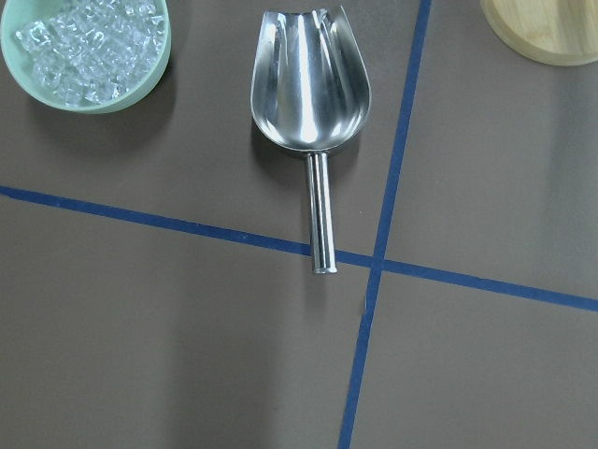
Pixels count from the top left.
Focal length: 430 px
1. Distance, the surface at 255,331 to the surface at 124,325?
11.4 cm
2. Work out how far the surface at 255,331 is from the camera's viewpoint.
37.4 cm
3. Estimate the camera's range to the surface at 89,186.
38.6 cm
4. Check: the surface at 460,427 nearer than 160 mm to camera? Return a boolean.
false
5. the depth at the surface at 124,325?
37.6 cm
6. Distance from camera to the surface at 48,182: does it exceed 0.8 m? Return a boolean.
false
